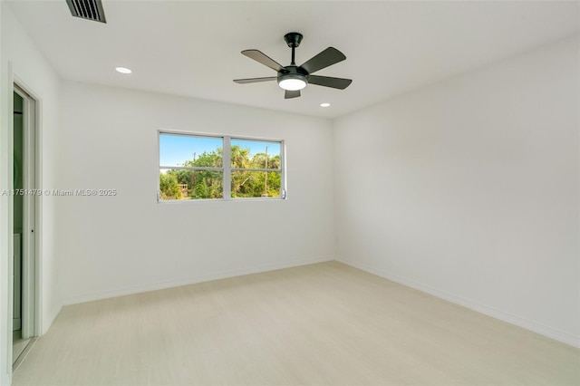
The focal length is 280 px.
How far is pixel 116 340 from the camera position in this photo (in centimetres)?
246

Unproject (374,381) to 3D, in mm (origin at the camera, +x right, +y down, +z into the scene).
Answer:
(593, 1323, 1935)

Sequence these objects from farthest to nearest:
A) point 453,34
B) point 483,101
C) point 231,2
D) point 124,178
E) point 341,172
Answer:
point 341,172, point 124,178, point 483,101, point 453,34, point 231,2

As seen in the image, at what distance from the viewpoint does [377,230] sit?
4309mm

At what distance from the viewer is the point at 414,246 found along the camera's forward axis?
3.74 meters

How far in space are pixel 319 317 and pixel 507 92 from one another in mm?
2978

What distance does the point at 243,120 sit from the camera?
430 centimetres

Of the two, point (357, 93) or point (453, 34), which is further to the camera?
point (357, 93)

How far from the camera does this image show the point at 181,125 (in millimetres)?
3846

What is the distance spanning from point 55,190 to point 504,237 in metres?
4.83

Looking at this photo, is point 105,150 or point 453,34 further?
point 105,150

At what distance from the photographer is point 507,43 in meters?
2.48

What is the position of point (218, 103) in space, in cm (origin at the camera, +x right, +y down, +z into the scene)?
(-106, -133, 411)

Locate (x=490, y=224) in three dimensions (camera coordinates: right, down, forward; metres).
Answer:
(2.12, 0.33, 2.92)

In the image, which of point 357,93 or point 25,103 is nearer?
point 25,103

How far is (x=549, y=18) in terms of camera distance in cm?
213

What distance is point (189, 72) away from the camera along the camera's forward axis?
3.02 meters

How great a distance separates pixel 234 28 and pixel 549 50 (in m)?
2.81

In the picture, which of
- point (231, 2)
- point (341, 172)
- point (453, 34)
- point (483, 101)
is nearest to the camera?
point (231, 2)

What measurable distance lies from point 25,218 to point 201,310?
6.02 feet

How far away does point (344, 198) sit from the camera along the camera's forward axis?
16.2 ft

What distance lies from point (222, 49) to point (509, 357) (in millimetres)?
3558

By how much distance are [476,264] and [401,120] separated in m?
2.06
